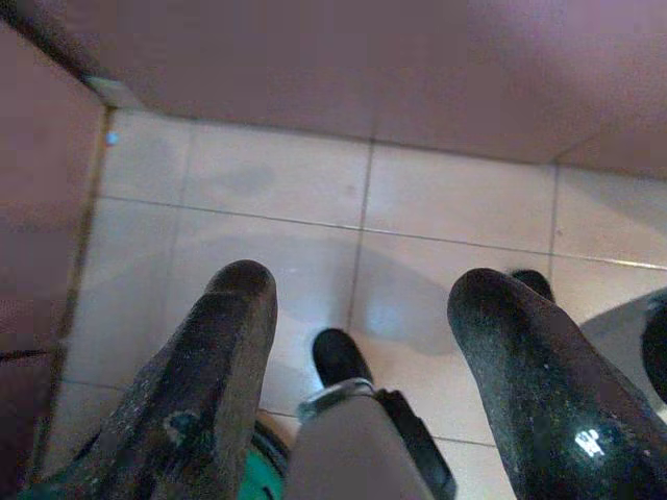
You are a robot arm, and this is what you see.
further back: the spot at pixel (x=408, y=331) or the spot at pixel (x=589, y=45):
the spot at pixel (x=408, y=331)
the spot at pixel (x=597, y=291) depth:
62.1 cm
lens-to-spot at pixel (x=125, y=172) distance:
66.2 cm
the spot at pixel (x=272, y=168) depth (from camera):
65.2 cm
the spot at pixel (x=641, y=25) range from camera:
31.9 cm
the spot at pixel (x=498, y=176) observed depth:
63.3 cm
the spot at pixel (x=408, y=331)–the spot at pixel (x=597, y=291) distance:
28.9 cm
